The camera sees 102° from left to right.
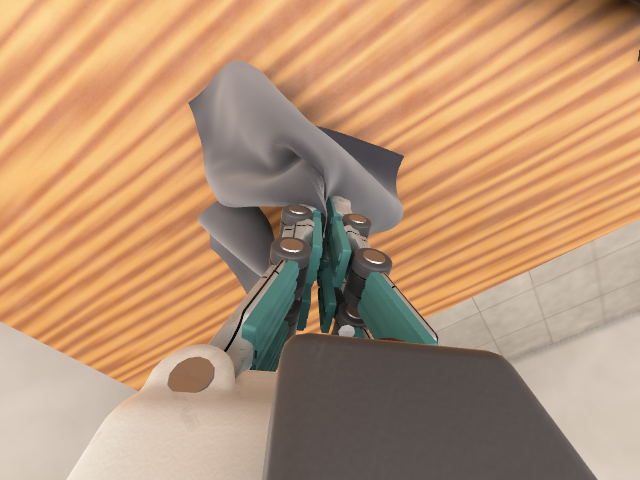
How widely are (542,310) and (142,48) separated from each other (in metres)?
2.00

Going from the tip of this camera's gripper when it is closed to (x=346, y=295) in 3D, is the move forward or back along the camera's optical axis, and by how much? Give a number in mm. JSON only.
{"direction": "back", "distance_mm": 46}

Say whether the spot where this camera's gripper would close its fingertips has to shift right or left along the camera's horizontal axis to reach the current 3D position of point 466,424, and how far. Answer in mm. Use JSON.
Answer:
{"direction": "right", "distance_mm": 16}

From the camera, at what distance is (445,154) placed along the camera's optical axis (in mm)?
285

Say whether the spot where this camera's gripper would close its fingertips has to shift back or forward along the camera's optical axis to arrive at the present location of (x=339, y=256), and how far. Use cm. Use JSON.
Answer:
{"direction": "back", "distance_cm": 4.6}

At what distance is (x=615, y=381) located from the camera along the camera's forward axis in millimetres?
1384

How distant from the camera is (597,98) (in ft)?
0.86

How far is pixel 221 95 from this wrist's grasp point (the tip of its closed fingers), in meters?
0.17

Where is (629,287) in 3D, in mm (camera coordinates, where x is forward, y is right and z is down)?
(1435, 1701, 261)

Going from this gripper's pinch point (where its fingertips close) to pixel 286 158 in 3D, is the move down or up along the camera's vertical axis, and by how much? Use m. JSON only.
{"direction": "up", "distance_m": 0.055}

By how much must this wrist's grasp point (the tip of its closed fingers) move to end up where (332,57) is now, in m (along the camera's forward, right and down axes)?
(0.086, 0.012, -0.167)

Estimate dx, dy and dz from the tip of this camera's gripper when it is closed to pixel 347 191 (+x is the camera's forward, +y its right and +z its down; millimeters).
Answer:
(23, 19, -34)

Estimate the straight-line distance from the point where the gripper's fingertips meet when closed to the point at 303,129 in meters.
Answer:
0.07

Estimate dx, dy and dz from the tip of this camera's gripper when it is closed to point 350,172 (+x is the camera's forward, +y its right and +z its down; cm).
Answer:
(2.2, 2.1, -4.7)

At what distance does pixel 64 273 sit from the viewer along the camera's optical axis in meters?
0.34

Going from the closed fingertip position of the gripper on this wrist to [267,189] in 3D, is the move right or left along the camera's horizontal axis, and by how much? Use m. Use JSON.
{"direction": "left", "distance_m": 0.029}

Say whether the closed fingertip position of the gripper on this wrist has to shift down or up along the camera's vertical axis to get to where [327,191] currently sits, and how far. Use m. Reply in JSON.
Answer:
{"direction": "up", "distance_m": 0.029}

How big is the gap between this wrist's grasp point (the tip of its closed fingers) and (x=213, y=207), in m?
0.12

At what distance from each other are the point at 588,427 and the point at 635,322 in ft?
2.23

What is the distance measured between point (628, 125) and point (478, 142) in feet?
0.52
